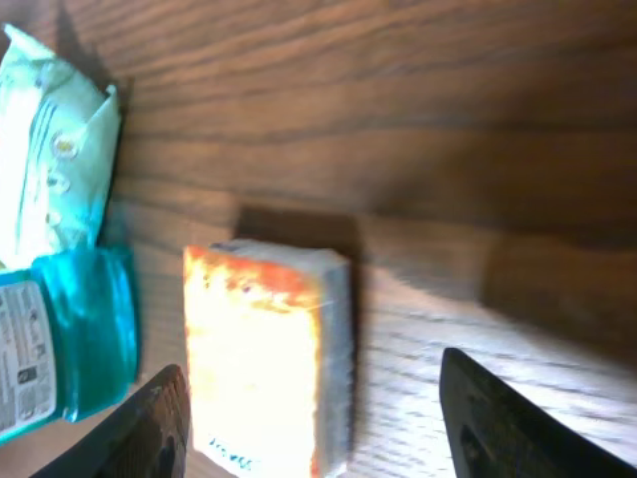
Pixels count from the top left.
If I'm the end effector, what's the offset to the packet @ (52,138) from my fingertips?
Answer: Head 10.6 cm left, 3.4 cm up and 11.0 cm forward.
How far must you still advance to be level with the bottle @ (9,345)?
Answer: About 5.9 cm.
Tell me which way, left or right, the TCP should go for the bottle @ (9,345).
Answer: The bottle @ (9,345)? left.
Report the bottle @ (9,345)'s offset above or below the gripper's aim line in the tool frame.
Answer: The gripper's vertical error to the bottle @ (9,345), expressed in its own frame, is 3.4 cm down.
